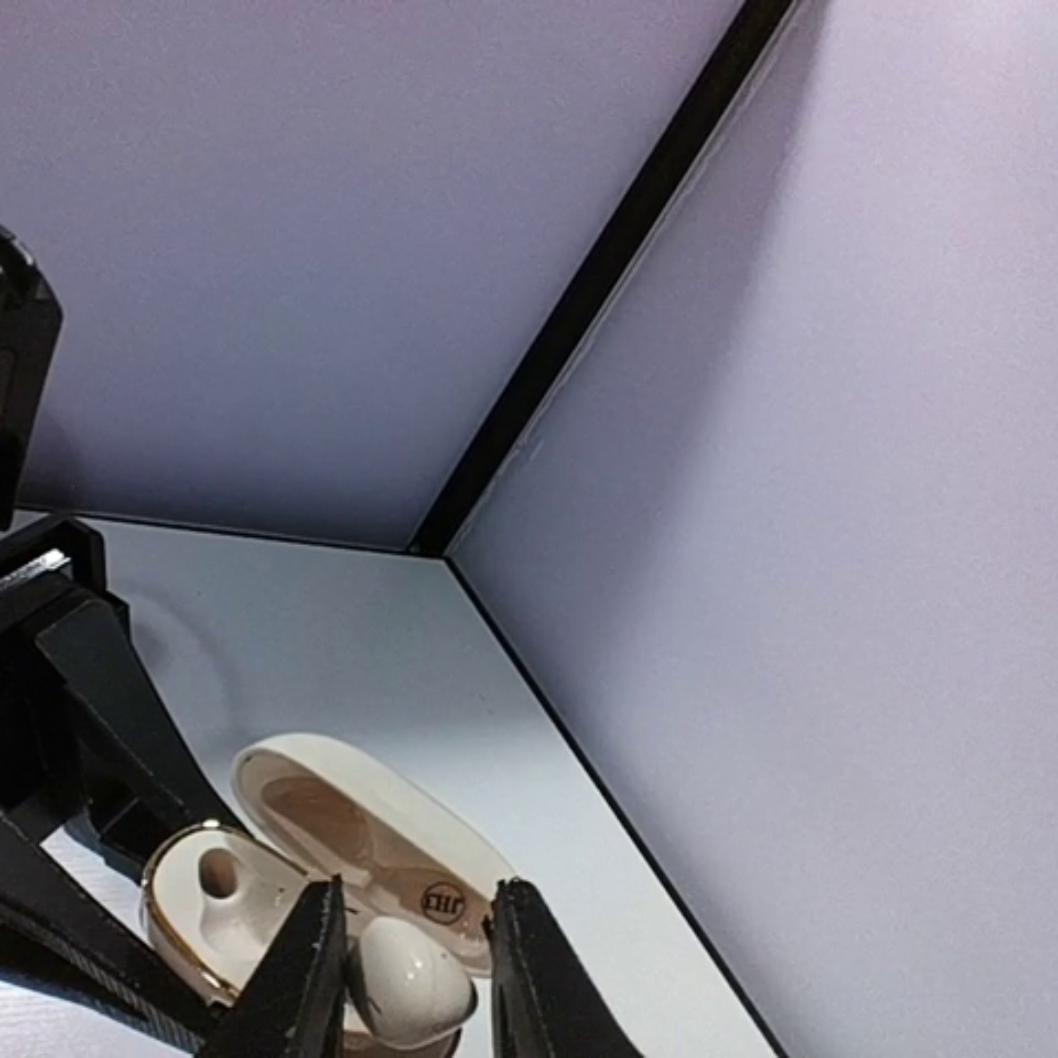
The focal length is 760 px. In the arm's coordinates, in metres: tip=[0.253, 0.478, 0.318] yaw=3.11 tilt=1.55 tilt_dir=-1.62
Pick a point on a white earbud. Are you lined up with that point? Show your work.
White earbud: at (408, 999)
Spot straight below the gripper: (417, 920)
Error right in the picture ≈ -0.001 m
Error up in the picture ≈ -0.012 m
Picture right, in the arm's axes = (cos(yaw), sin(yaw)) = (cos(3.11), sin(3.11)) = (-1.000, 0.032)
Picture up, in the arm's axes = (-sin(yaw), cos(yaw)) = (-0.032, -1.000)
Move = error right * picture right + error up * picture up = -0.001 * (-1.000, 0.032) + (-0.012) * (-0.032, -1.000) = (0.001, 0.012) m
Goal = tip + move = (0.253, 0.478) + (0.001, 0.012) = (0.254, 0.490) m
Length of the move = sqrt(0.001^2 + 0.012^2) = 0.012 m
Lined up (within 0.02 m)? 0.012 < 0.02, so yes
